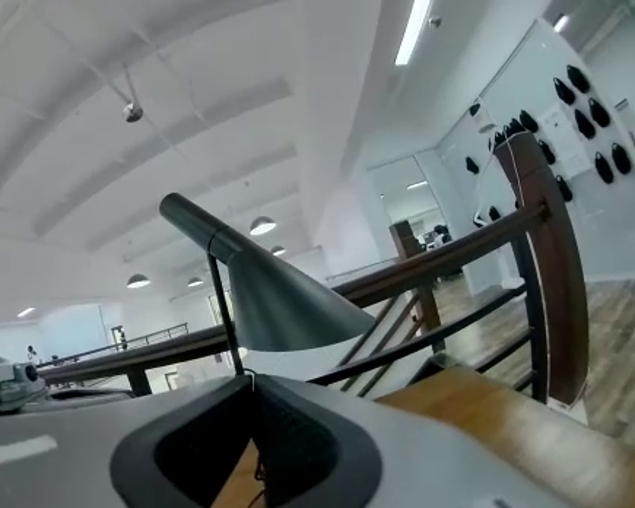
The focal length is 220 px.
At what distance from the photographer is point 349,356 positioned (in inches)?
78.05

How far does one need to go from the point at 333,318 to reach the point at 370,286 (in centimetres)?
41.0

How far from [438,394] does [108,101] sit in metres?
3.524

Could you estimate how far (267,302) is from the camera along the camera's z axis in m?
0.216

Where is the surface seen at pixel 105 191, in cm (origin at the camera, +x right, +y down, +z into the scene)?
(-361.4, -120.5, 266.3)

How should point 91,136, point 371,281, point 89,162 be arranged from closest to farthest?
point 371,281 → point 91,136 → point 89,162

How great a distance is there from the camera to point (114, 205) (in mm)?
3080

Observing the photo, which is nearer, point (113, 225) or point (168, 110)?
point (168, 110)

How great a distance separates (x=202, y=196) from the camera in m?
4.467

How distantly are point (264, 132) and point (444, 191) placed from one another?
3.127 m

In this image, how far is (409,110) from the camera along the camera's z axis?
128.36 inches

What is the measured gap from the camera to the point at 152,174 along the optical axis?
119.42 inches

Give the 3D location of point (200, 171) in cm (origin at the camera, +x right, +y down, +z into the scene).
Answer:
(-215.9, -164.6, 370.2)

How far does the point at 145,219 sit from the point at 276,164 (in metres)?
3.287

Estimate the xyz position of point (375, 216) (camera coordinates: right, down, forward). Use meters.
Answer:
(0.862, -0.542, 3.317)

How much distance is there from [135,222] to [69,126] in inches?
115.72

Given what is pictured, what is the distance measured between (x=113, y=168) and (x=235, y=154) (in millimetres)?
2193

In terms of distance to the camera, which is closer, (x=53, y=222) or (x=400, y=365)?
(x=400, y=365)

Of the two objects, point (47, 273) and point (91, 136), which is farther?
point (47, 273)

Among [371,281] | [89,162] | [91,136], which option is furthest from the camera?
[89,162]

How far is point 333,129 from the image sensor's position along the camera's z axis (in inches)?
91.90

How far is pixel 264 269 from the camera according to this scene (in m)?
0.235

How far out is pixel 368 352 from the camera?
6.558ft
